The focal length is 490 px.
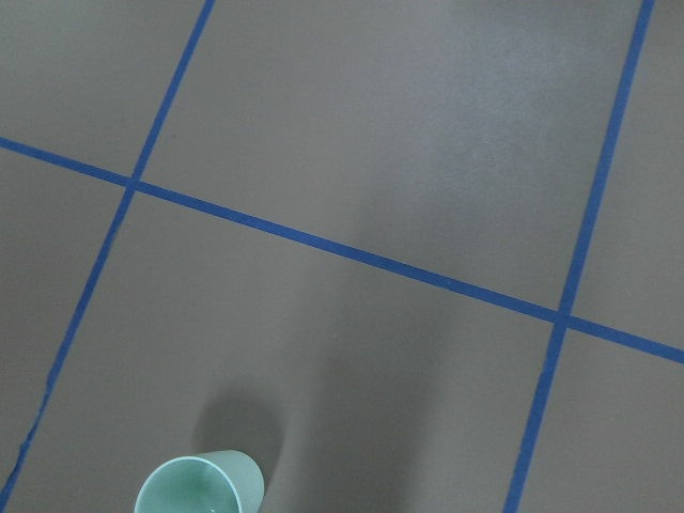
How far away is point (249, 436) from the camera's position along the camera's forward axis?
414 mm

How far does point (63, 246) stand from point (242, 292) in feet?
0.605

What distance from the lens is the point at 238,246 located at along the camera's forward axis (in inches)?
17.58

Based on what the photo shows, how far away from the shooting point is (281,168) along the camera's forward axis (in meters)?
0.455

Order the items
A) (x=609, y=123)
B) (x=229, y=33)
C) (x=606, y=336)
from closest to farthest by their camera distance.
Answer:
(x=606, y=336), (x=609, y=123), (x=229, y=33)

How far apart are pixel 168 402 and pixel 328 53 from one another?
0.351 meters

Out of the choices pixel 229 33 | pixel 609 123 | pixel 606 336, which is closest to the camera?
pixel 606 336

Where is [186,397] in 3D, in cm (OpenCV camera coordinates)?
(-13.5, 12.4, 42.8)

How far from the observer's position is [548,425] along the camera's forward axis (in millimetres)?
385

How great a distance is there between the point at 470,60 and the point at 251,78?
206mm

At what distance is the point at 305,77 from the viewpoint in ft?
1.537

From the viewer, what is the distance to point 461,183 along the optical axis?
430mm

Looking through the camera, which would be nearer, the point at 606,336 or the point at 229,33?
the point at 606,336

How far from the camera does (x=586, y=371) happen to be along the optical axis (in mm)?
389

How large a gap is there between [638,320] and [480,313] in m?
0.122

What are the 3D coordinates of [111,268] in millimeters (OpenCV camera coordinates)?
(-215, 13, 459)

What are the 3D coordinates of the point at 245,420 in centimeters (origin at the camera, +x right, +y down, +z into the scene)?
(-8.2, 14.0, 41.7)

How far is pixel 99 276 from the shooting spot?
459 mm

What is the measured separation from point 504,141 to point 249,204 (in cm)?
23.4

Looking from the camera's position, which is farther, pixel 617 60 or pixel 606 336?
pixel 617 60

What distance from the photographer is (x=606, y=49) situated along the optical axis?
43.4cm

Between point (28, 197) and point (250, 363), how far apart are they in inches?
11.11
